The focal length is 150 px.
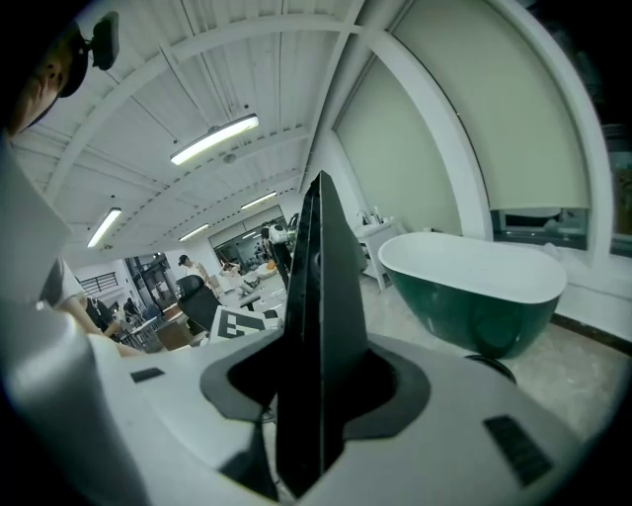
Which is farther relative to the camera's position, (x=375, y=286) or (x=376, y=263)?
(x=375, y=286)

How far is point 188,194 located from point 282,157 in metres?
2.280

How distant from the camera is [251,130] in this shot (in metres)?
1.817

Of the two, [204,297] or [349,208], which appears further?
[349,208]

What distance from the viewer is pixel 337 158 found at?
7.397ft

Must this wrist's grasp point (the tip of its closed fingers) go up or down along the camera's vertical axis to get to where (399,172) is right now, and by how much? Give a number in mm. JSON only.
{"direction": "up", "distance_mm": 1012}

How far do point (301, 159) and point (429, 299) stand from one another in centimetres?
398.1

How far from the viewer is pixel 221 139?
1.353 meters

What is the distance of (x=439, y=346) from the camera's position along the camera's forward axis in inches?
30.64

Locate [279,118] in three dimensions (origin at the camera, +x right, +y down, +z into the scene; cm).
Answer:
(-58.8, -213.6, 179.6)

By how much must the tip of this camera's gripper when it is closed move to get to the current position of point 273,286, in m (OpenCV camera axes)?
(-1.288, 0.836, 4.060)

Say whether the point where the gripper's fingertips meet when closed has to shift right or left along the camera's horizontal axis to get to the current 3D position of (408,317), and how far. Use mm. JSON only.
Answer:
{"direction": "right", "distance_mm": 830}

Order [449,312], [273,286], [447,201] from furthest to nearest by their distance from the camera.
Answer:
[273,286]
[447,201]
[449,312]

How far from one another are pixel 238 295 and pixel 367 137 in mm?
4918

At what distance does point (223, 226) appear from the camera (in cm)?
451.2

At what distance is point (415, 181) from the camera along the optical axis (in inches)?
52.35

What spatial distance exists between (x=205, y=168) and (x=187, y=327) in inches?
101.91

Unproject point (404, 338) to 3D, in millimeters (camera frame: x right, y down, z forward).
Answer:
(690, 663, 1003)

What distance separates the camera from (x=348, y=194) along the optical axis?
2.480 m

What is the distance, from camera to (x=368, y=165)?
1885mm

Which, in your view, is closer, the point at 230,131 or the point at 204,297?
the point at 204,297

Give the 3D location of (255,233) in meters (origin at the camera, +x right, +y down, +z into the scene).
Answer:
(-2.148, -0.744, 4.867)

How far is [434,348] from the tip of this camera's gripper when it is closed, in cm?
123.5

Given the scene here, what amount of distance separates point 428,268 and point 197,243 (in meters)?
6.084

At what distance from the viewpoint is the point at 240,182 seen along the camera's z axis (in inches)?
129.60

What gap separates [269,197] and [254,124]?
9.603 ft

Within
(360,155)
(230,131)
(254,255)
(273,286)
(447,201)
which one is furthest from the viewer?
(254,255)
